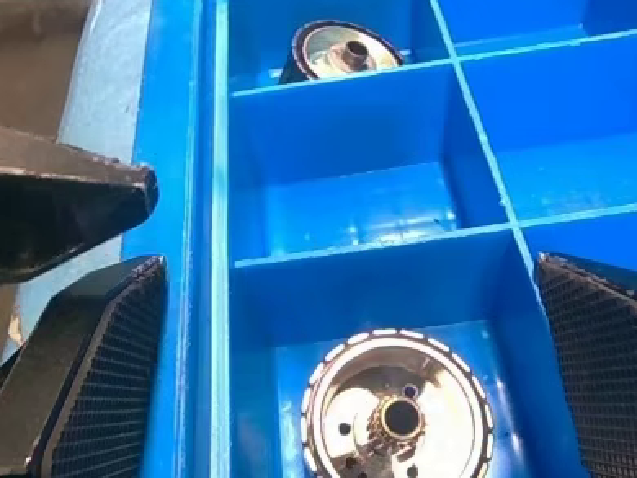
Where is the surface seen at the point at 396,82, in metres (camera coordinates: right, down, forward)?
(0.021, -0.042, 0.171)

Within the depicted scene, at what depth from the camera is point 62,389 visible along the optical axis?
0.217 feet

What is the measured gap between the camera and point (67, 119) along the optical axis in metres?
0.241

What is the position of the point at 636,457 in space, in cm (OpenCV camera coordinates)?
(3.8, 2.6, 8.0)

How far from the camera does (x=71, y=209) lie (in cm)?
9.0

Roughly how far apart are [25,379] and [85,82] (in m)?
0.211

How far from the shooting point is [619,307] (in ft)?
0.273

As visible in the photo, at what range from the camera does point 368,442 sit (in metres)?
0.140

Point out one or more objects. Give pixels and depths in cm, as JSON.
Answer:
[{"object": "roller", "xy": [399, 423], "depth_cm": 14.0}]

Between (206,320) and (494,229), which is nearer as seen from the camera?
(206,320)

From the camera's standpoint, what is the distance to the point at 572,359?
0.097 meters

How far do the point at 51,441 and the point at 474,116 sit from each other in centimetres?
13.1

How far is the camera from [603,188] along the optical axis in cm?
18.8

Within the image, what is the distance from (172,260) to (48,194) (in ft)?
0.103

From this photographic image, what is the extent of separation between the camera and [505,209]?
14.8 centimetres

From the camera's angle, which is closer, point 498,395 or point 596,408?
point 596,408

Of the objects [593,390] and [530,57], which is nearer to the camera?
[593,390]

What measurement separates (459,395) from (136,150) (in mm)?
88
